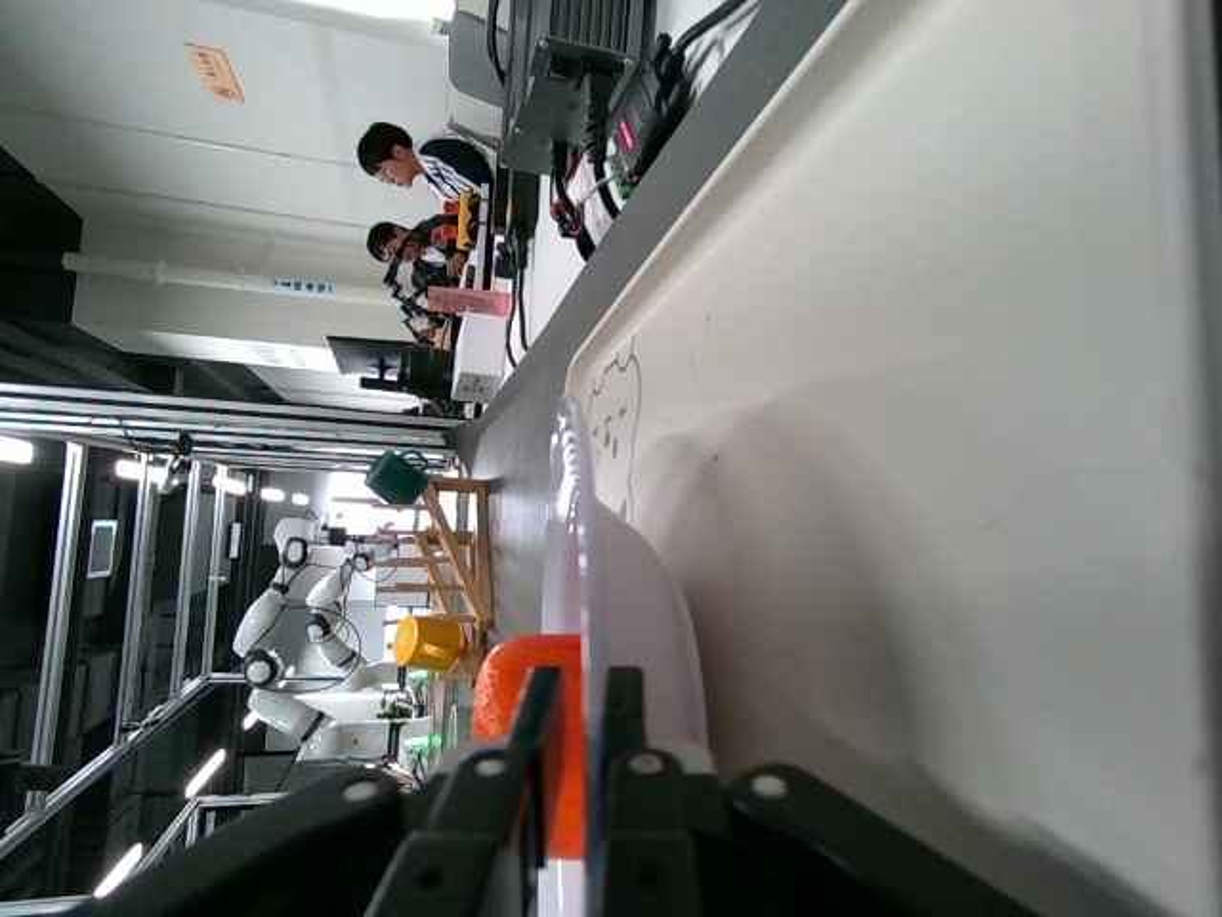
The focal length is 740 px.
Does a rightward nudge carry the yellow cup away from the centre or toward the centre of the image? toward the centre
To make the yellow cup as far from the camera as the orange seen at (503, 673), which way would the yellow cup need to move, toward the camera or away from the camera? toward the camera
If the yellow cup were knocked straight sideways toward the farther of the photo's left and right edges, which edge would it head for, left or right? right
